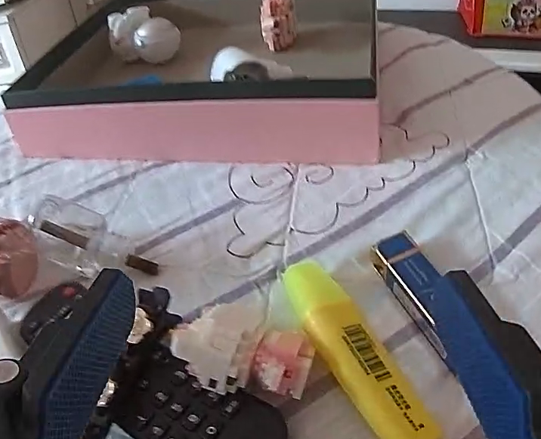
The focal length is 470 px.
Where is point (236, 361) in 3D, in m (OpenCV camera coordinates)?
(-0.013, 0.054, 0.171)

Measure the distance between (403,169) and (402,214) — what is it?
0.130ft

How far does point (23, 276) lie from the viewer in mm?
242

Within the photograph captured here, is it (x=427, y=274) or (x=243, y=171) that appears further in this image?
(x=243, y=171)

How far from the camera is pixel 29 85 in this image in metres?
0.340

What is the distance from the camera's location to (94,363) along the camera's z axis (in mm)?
89

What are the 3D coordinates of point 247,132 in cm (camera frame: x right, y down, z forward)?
(-1.5, -5.4, 29.0)

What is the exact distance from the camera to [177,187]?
29.7 cm

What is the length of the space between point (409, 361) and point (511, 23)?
1.182 metres

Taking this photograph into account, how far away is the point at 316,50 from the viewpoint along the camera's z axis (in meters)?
0.409

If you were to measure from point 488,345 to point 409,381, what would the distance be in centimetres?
11.1

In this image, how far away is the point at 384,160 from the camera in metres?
0.290

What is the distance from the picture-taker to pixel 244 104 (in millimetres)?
276

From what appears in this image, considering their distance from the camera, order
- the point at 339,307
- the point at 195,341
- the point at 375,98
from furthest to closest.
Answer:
the point at 375,98
the point at 339,307
the point at 195,341

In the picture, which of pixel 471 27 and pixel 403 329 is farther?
pixel 471 27

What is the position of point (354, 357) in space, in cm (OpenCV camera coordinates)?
(3.3, 5.5, 17.8)

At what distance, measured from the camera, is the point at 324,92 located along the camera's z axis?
0.262m

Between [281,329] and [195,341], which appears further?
[281,329]

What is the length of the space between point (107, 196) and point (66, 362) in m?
0.234

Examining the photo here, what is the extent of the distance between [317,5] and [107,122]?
0.262m

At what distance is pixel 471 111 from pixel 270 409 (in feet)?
0.832

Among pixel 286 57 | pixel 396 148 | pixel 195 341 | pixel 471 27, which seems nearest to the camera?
pixel 195 341

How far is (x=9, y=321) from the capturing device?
22.0 cm
